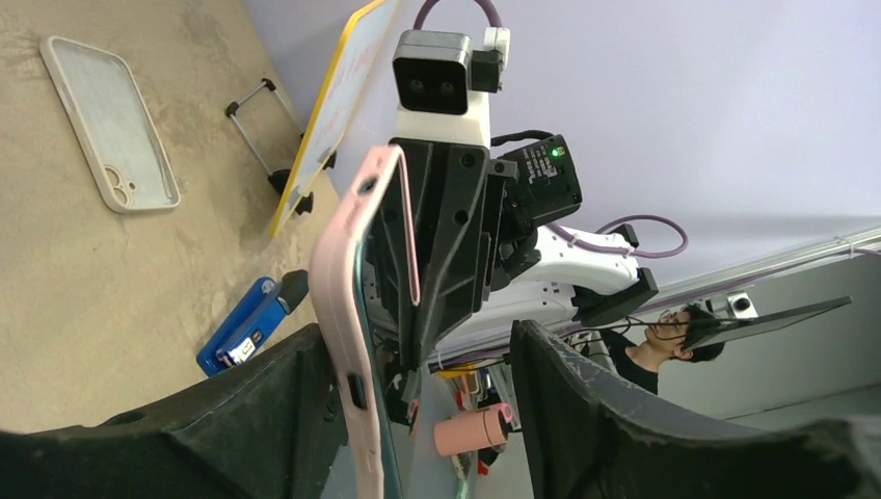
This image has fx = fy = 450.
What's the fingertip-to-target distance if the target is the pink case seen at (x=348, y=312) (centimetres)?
That's about 3.7 cm.
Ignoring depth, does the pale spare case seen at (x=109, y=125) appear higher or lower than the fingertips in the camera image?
The pale spare case seen at (x=109, y=125) is higher in the camera image.
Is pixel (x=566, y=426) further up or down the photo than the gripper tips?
In the photo, pixel (x=566, y=426) appears further down.
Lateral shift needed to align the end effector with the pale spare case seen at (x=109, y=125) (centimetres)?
Best guess: 29.3 cm to the left.
